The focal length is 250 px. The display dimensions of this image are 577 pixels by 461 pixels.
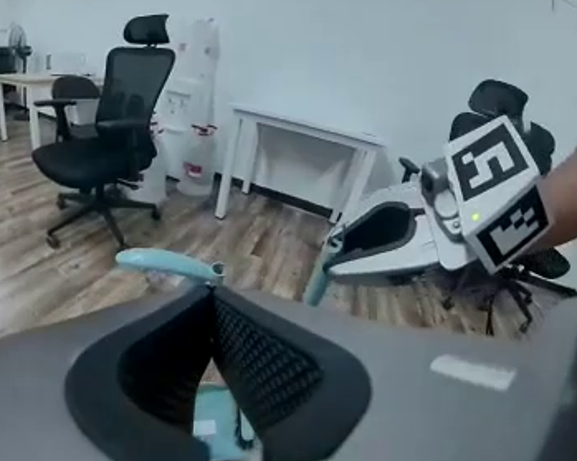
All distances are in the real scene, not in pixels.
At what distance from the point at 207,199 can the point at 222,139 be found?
0.558m

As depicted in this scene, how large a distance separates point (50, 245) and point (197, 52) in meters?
1.643

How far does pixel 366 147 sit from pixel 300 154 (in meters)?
0.736

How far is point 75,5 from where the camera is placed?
1.371m

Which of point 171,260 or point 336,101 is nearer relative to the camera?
point 171,260

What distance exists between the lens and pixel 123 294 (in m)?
0.909

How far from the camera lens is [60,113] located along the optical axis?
2.747 ft

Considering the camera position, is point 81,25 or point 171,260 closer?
point 171,260

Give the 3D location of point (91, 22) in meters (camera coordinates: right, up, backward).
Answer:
(-1.978, 2.202, -1.480)

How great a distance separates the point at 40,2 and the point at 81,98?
266.4cm

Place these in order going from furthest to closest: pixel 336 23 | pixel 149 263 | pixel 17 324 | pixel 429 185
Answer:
pixel 336 23 → pixel 17 324 → pixel 149 263 → pixel 429 185

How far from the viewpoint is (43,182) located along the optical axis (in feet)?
3.994

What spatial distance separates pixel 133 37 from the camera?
3.030ft

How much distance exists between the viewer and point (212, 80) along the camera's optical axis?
1676 millimetres

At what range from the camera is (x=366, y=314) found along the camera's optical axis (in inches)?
52.08

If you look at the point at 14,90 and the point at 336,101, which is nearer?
the point at 336,101

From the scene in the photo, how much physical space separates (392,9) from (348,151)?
1.052 metres

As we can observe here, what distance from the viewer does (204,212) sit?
1638 mm

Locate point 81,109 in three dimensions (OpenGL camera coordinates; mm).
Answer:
(-2385, 1368, -2013)

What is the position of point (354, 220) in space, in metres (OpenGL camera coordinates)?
(0.069, 0.009, -0.270)

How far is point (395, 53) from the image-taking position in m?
1.461

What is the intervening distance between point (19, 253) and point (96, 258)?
40.6cm

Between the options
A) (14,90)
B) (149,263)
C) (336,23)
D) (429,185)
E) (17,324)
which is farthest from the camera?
(14,90)
